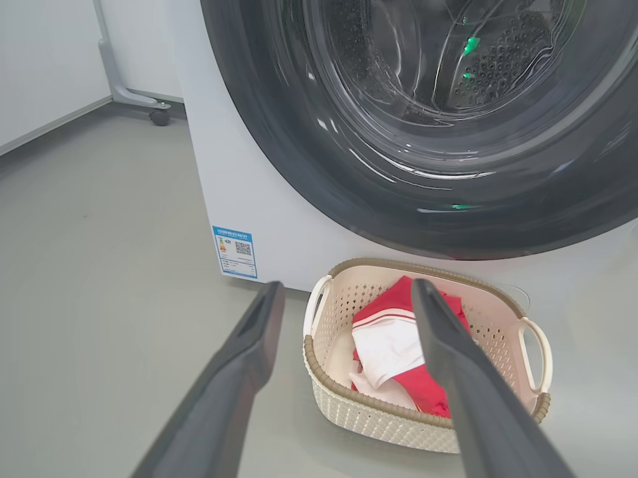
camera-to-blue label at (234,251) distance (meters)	0.551
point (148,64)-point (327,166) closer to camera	point (327,166)
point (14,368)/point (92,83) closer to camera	point (14,368)
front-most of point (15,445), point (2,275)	point (15,445)
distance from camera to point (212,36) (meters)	0.329
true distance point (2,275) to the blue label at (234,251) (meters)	0.368
